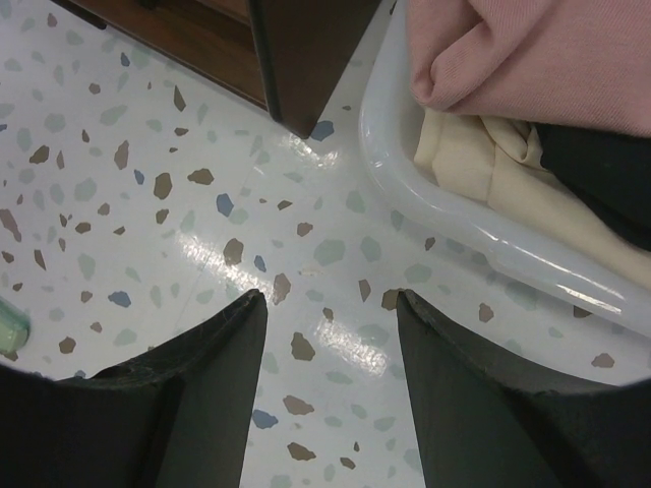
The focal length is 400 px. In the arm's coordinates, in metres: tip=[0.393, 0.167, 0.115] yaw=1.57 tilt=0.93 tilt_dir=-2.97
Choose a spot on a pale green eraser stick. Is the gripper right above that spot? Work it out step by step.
Pale green eraser stick: at (14, 322)
Where the gripper would land: (368, 284)
Error right in the picture ≈ -0.270 m
Error up in the picture ≈ -0.034 m
Picture right, in the arm's axes = (cos(yaw), sin(yaw)) = (cos(1.57), sin(1.57)) = (0.001, 1.000)
Picture up, in the arm's axes = (-sin(yaw), cos(yaw)) = (-1.000, 0.001)
Move = error right · picture right + error up · picture up = -0.270 · (0.001, 1.000) + (-0.034) · (-1.000, 0.001) = (0.034, -0.270) m
New position = tip + move = (0.393, 0.167) + (0.034, -0.270) = (0.427, -0.103) m
Length of the move = √(0.034² + (-0.270)²) = 0.272 m
Lined up (within 0.02 m)? 0.272 ≥ 0.02, so no
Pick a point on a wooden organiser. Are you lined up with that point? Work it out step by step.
Wooden organiser: at (281, 53)
Where the gripper would land: (368, 284)
Error right in the picture ≈ -0.027 m
Error up in the picture ≈ 0.106 m
Picture right, in the arm's axes = (cos(yaw), sin(yaw)) = (cos(1.57), sin(1.57)) = (0.001, 1.000)
Picture up, in the arm's axes = (-sin(yaw), cos(yaw)) = (-1.000, 0.001)
Move = error right · picture right + error up · picture up = -0.027 · (0.001, 1.000) + 0.106 · (-1.000, 0.001) = (-0.106, -0.027) m
New position = tip + move = (0.393, 0.167) + (-0.106, -0.027) = (0.287, 0.140) m
Length of the move = √((-0.106)² + (-0.027)²) = 0.109 m
Lined up (within 0.02 m)? 0.109 ≥ 0.02, so no
